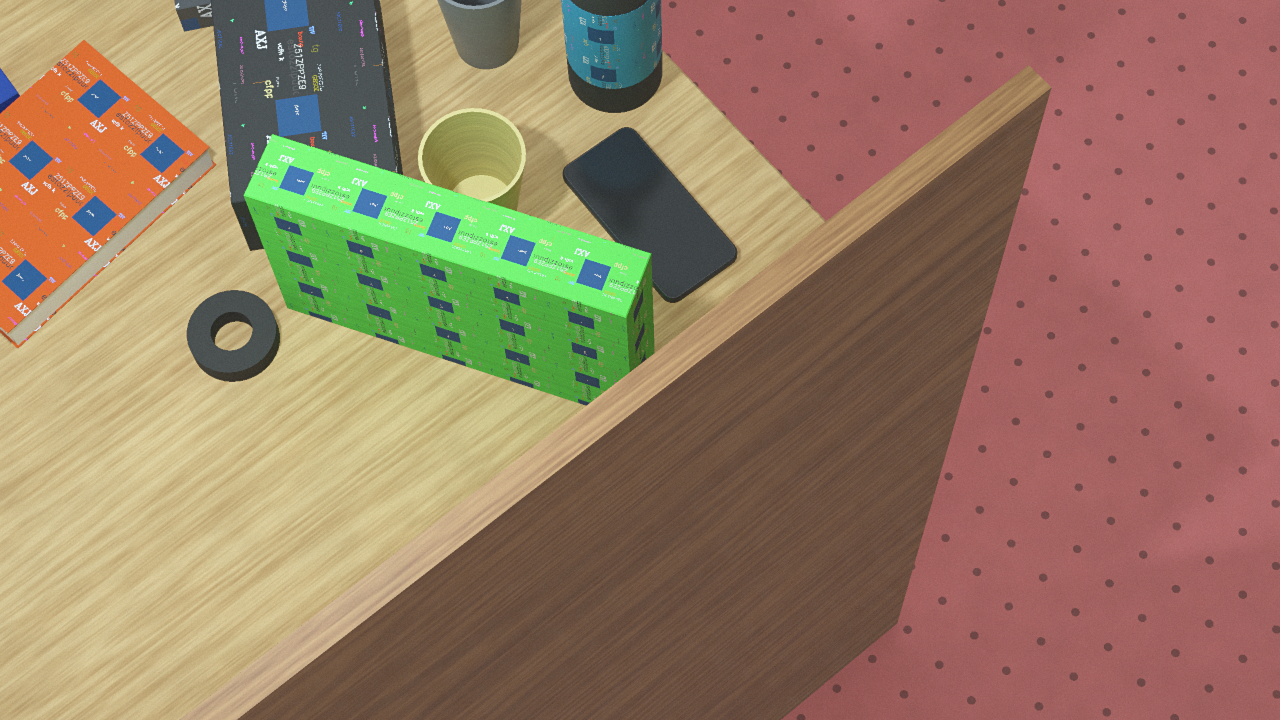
- Which object, the book @ [82, 182] or the spot at pixel [718, 103], has more distance to the camera?
= spot at pixel [718, 103]
- Which object, the cup @ [475, 156] or the spot at pixel [1102, 468], has more distance to the camera?
= spot at pixel [1102, 468]
- Depth estimate for the spot at pixel [242, 34], please. In meters, please. Just the number.
= 1.84
- Looking at this photo, what's the depth of the box @ [302, 85] (meters)? Just the number.
= 1.82
- Give me the range from the camera to the spot at pixel [324, 111]. In meters, please. Just the number.
= 1.81
